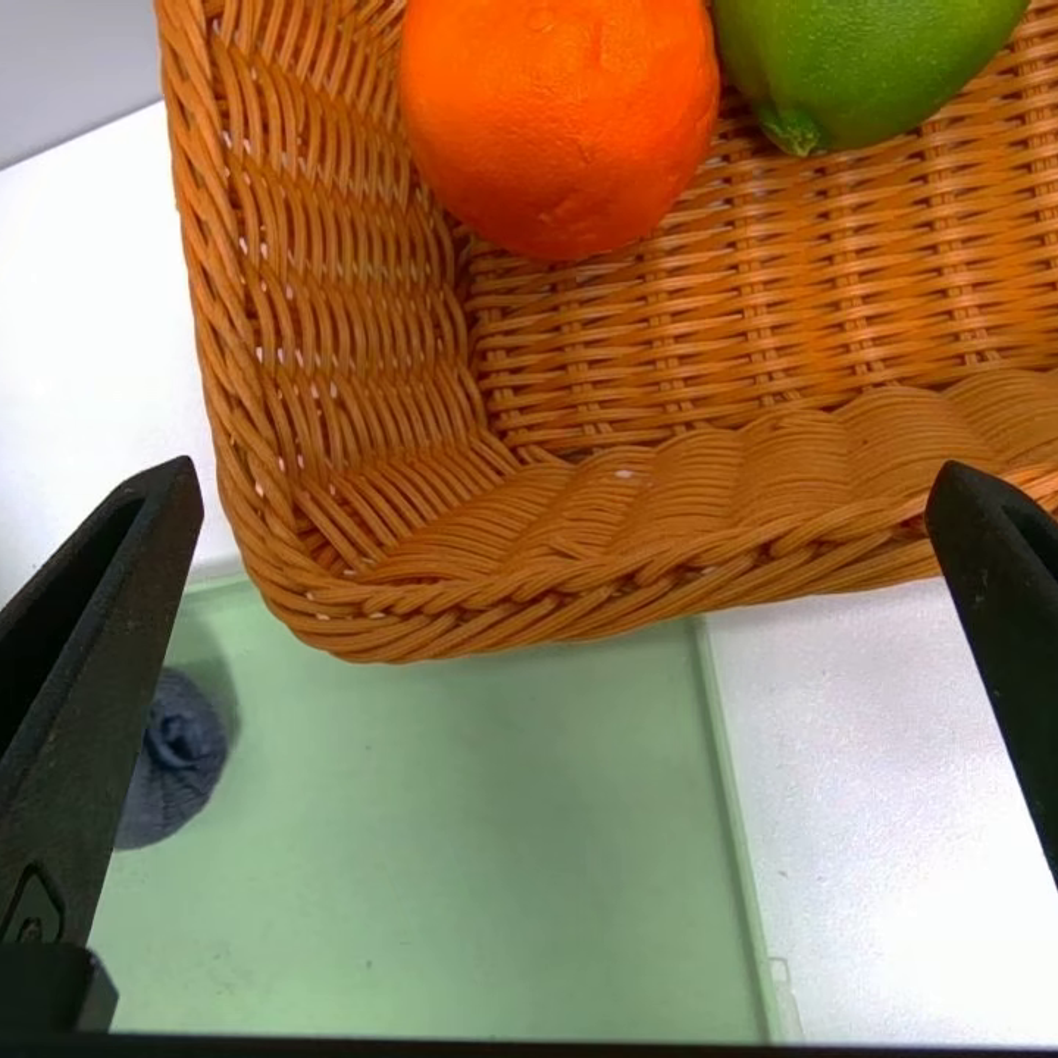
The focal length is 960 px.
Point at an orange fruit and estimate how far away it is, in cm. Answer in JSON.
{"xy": [559, 90], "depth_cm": 19.1}
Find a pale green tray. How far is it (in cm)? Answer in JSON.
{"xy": [453, 872], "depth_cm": 27.6}
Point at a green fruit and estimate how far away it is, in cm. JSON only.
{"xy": [845, 68], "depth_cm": 19.3}
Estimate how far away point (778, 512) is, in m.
0.174
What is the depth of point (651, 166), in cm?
20.3
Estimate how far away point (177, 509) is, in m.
0.111
